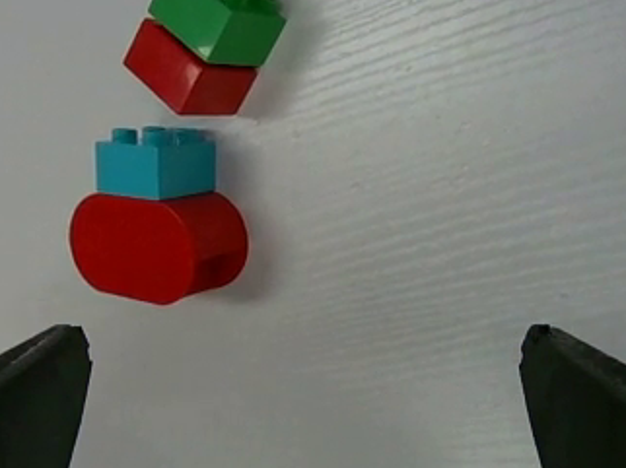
If a perception system reported the teal brick seen at 172,162's side relative to the gripper in the camera view with left and right swapped by a bug, which side would it report, left or right?
Right
If I slice the image with a vertical cut through the gripper, which piece, left or right, would not contain the teal brick seen at 172,162?
Right
In top-left-origin pixel coordinates, is the y of the teal brick seen at 172,162 minus the y of the green brick seen at 226,20 positive or negative?
Positive
